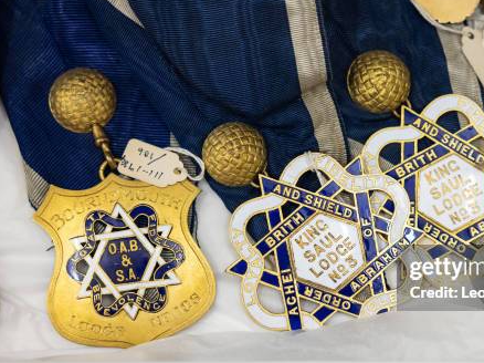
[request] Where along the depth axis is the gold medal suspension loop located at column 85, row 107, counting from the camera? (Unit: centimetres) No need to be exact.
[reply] around 36 centimetres
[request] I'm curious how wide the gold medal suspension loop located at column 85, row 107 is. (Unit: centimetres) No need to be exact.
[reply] around 2 centimetres
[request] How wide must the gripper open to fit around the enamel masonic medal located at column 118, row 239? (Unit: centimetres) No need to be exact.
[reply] around 5 centimetres
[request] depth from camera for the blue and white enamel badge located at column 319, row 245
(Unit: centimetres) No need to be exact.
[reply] around 36 centimetres
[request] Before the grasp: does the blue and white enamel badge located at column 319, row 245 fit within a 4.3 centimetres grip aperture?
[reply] no
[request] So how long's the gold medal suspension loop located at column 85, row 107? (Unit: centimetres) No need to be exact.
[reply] around 4 centimetres
